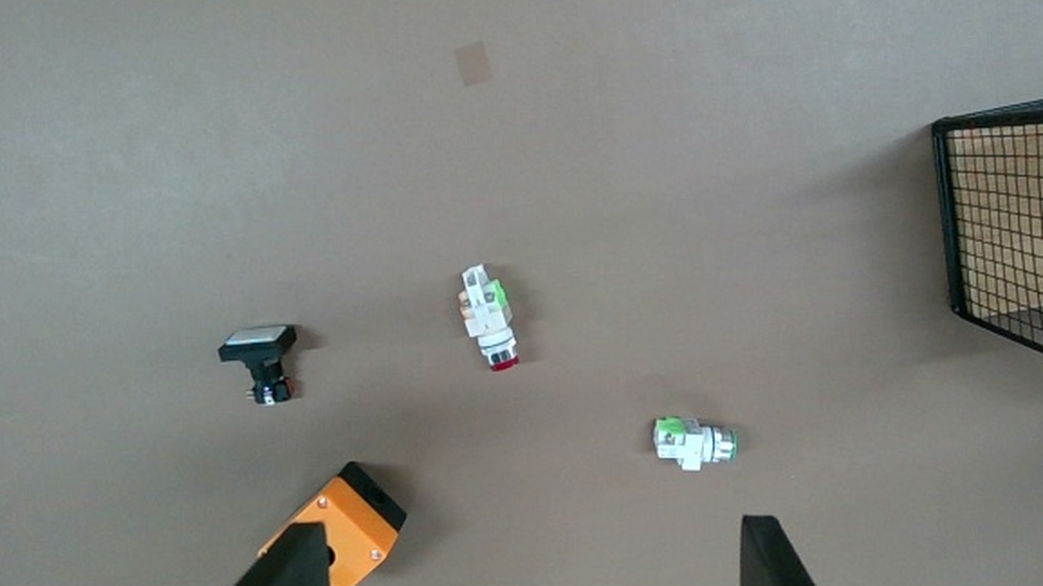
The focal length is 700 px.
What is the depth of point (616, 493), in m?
0.594
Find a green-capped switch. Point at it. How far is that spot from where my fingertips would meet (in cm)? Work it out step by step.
Where the fingertips would meet: pixel (539, 535), depth: about 16.4 cm
Green-capped switch: pixel (695, 446), depth: about 54.8 cm
Ahead = object depth - fingertip depth = 54.8 - 16.4 = 38.4 cm
Right of the fingertips: about 9.8 cm
Down from the fingertips: about 7.5 cm
Total distance = sqrt(ahead^2 + right^2 + down^2) = sqrt(38.4^2 + 9.8^2 + 7.5^2) = 40.3 cm
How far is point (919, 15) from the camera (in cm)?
52.4
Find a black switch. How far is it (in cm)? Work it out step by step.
Position in the image: (262, 357)
Edges: (257, 327), (257, 402)
Size in the image = 402 - 327 = 75 px
Physical size: about 6.3 cm
Distance = focal length * physical size / size in the image = 700 * 6.3 / 75 = 58.8 cm
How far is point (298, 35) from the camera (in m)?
0.532
